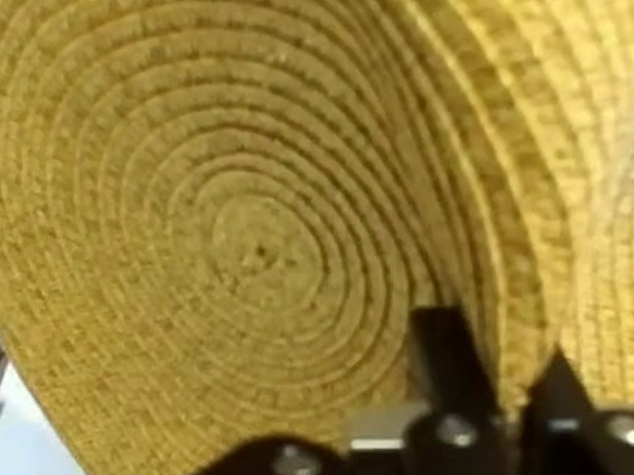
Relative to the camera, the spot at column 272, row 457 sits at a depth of 119 millimetres.
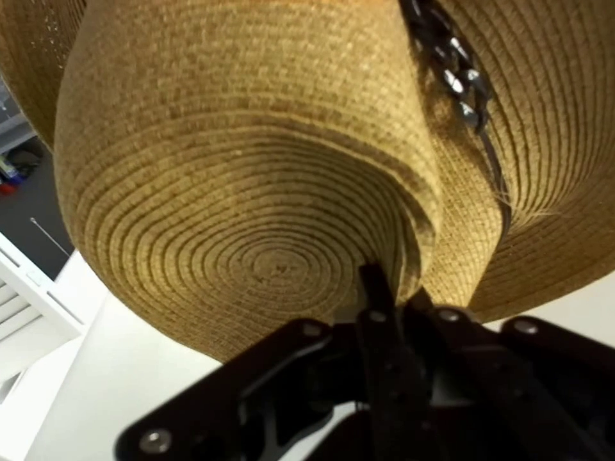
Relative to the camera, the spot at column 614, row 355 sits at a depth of 107 millimetres.
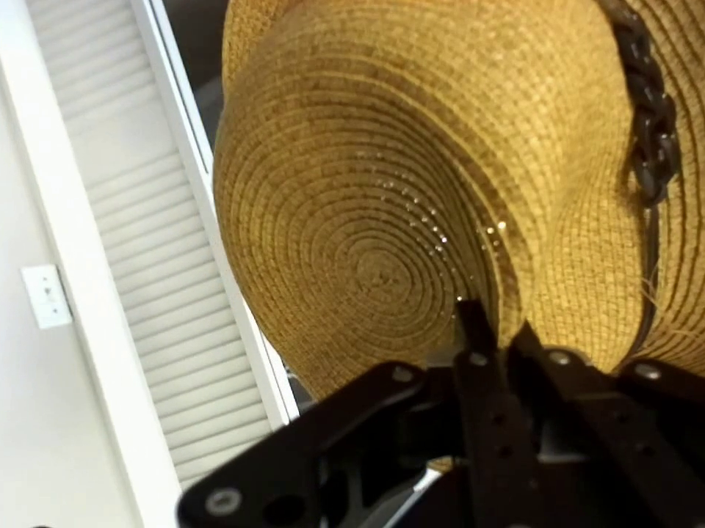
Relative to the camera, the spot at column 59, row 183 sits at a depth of 1139 millimetres.
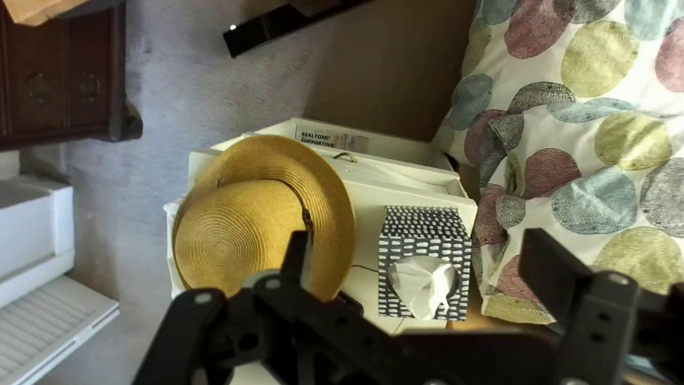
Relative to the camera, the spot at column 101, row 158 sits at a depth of 1433 millimetres.
